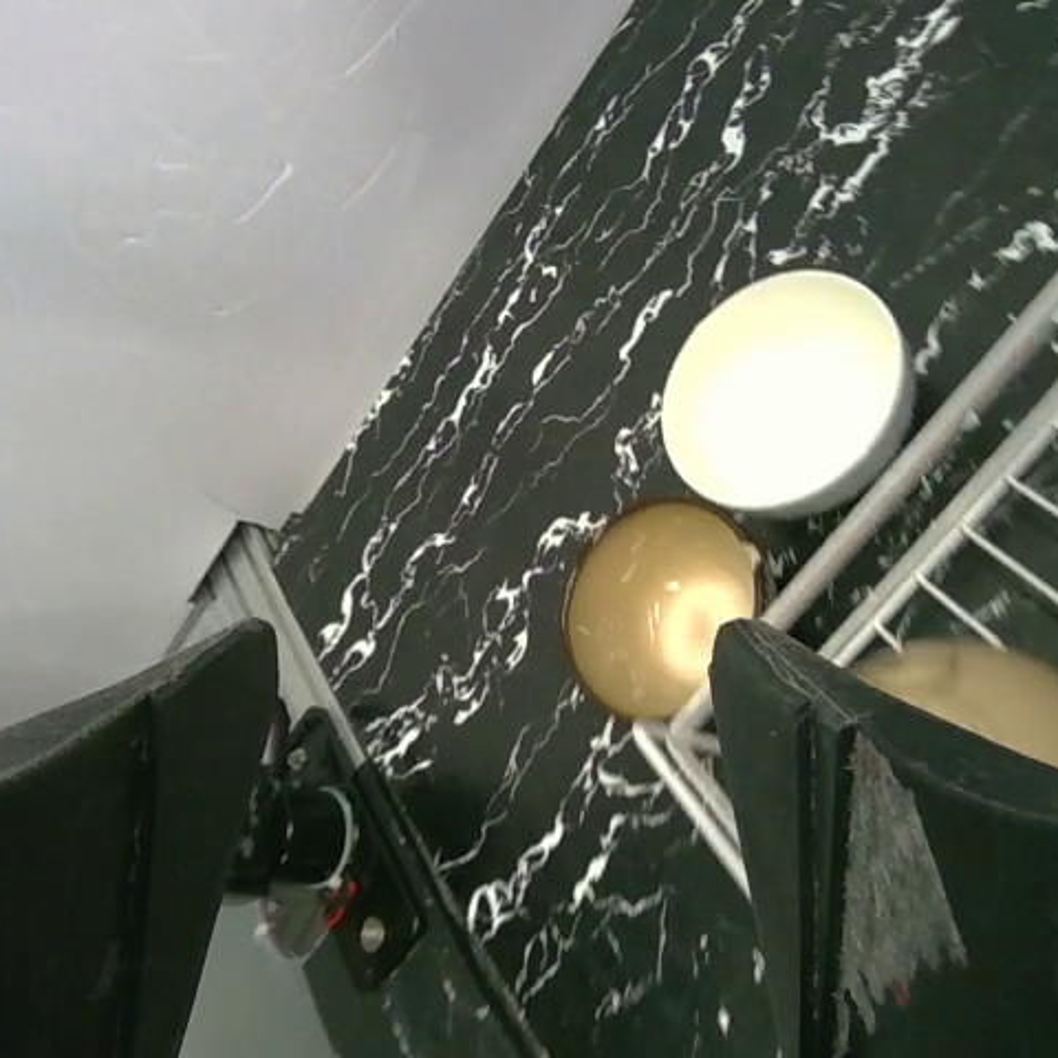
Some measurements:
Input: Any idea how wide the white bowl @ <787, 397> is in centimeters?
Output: About 11.9 centimetres
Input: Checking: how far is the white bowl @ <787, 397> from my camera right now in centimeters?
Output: About 39.7 centimetres
